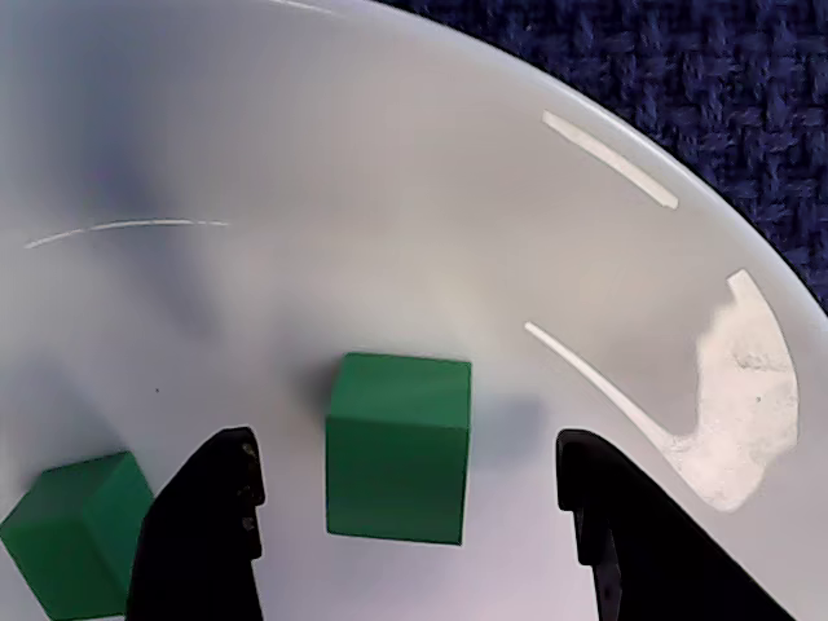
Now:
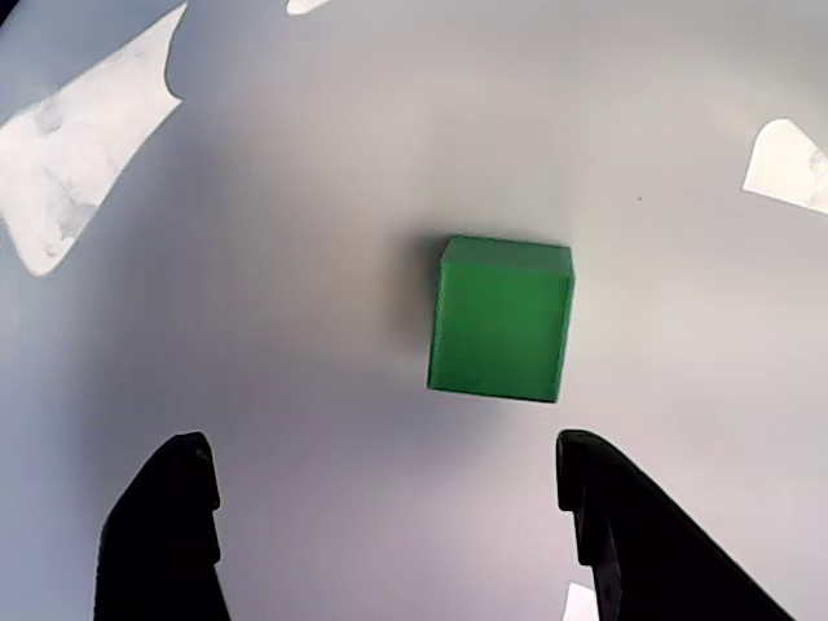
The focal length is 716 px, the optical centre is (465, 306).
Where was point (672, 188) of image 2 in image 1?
[166, 354]
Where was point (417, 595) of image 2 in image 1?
out of view
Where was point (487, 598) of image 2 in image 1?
out of view
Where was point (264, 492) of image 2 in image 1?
out of view
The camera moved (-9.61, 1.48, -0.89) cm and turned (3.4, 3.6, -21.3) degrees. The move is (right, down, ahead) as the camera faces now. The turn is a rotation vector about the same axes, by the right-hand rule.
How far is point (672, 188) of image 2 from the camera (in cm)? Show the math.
In image 1: (166, 354)
Lens distortion: too large to triangulate
Estimated depth: about 11.9 cm
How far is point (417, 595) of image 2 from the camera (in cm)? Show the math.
In image 1: out of view, so can't triangulate
Estimated depth: about 15.0 cm
